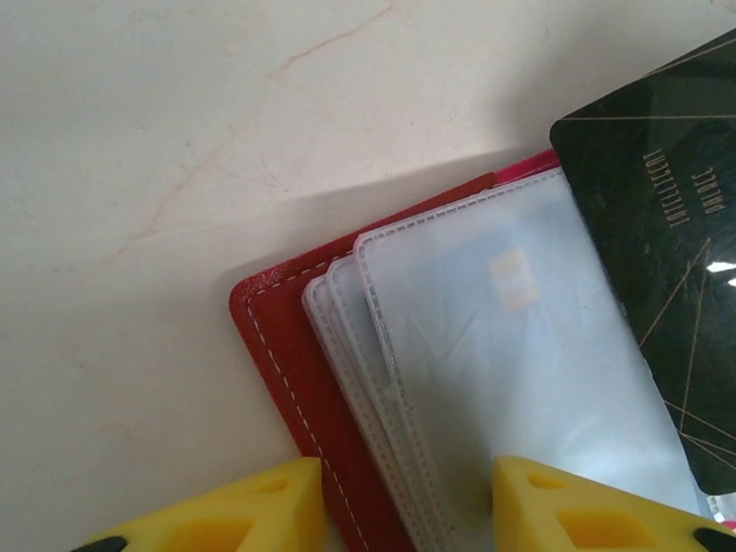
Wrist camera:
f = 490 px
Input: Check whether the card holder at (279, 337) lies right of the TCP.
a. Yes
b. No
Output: b.
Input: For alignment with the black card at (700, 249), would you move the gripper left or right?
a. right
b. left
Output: a.
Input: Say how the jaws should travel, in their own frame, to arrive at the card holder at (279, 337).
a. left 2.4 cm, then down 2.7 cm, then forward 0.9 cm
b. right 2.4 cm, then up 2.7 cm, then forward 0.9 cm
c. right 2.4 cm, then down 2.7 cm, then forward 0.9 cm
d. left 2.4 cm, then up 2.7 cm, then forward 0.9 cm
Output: d.
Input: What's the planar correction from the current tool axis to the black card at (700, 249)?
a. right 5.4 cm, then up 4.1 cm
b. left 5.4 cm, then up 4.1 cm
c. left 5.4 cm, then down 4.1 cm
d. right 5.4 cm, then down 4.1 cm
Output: a.
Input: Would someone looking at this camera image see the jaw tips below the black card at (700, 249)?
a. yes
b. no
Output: a.
